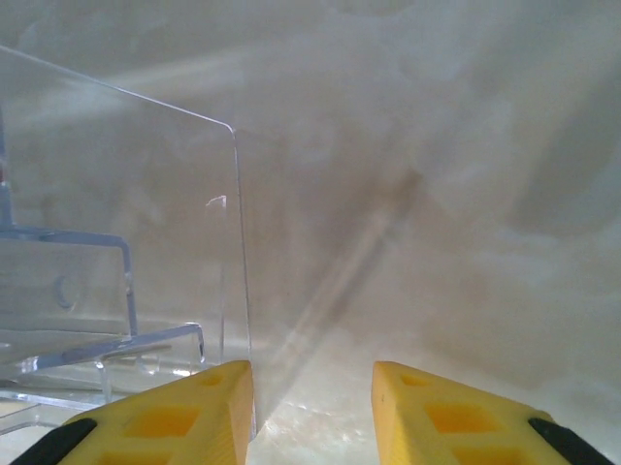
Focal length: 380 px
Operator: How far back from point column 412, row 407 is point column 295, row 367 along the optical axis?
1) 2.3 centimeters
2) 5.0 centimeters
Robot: 2
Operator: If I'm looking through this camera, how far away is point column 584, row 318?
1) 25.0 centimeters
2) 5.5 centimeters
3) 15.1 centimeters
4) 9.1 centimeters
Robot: 4
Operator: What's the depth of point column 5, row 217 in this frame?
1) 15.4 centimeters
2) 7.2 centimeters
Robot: 1
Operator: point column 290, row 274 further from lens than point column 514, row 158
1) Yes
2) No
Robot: 1
